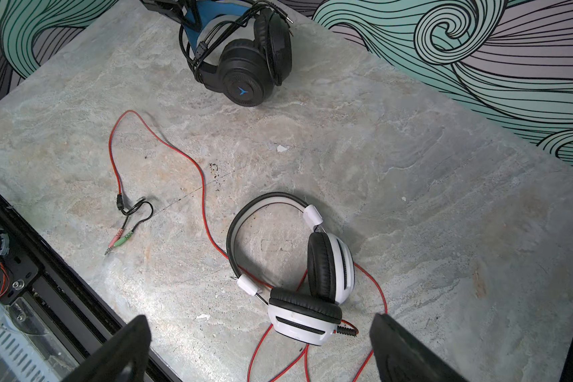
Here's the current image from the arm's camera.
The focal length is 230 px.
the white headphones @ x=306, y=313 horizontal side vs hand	Right.
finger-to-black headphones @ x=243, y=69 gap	35.4 cm.
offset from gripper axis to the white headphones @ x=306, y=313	Right 6.0 cm; down 16.2 cm.
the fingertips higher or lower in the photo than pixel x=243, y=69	Lower.
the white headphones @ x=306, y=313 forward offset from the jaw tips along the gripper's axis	13.0 cm.
